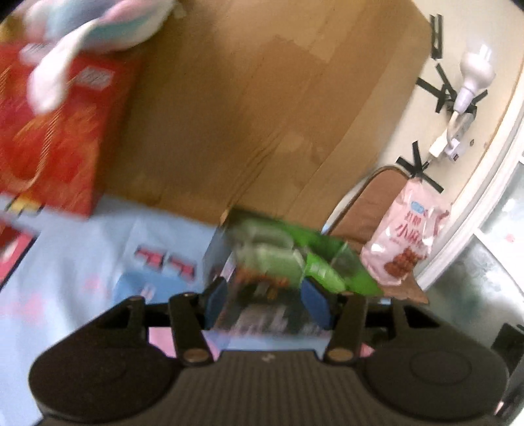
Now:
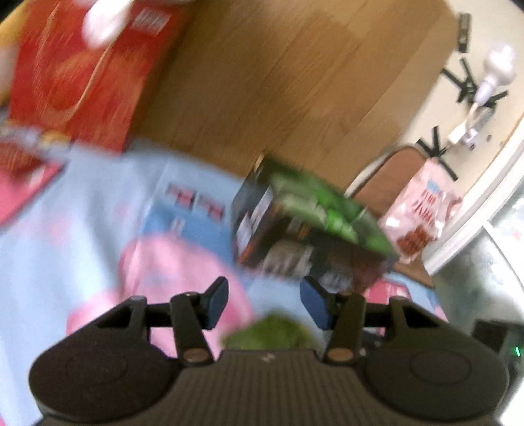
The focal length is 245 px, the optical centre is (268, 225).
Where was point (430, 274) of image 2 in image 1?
[423, 289]
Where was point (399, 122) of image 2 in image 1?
[375, 145]
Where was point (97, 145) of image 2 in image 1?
[64, 210]
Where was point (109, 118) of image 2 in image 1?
[71, 182]
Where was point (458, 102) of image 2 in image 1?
[436, 111]
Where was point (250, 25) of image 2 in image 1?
[205, 63]
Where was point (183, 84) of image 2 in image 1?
[144, 133]
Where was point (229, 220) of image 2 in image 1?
[201, 278]
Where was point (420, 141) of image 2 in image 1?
[400, 159]
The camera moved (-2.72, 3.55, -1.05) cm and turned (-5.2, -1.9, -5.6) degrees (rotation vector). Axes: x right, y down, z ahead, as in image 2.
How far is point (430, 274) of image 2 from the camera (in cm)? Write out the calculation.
Same point in image 1: (423, 289)
Lens distortion: too large to triangulate
Depth by eye: about 63.4 cm
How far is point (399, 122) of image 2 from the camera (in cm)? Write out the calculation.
Same point in image 1: (375, 145)
Lens distortion: too large to triangulate
Depth by eye: about 37.9 cm
